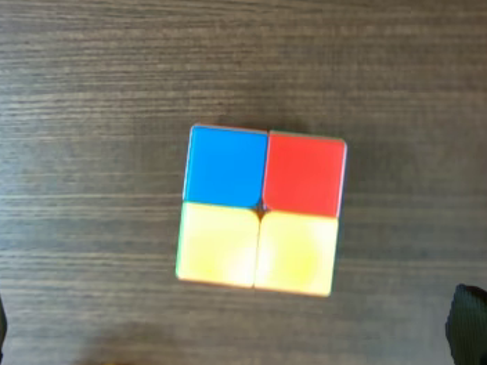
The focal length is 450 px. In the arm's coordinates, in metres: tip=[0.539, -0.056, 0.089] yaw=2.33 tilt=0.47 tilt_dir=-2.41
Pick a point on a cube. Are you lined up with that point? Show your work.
Cube: at (296, 237)
Spot straight below the gripper: (228, 254)
Error right in the image: about 0.022 m
Error up in the image: about 0.006 m
Image right, in the arm's axes = (cos(yaw), sin(yaw)) = (cos(2.33), sin(2.33)) = (-0.688, 0.725)
Image up, in the arm's axes = (-sin(yaw), cos(yaw)) = (-0.725, -0.688)
Move = error right * image right + error up * image up = 0.022 * (-0.688, 0.725) + 0.006 * (-0.725, -0.688) = (-0.019, 0.012) m
Goal = tip + move = (0.539, -0.056) + (-0.019, 0.012) = (0.520, -0.044) m
Length of the move = sqrt((-0.019)^2 + 0.012^2) = 0.022 m
Lined up (within 0.02 m)? 0.022 >= 0.02, so no
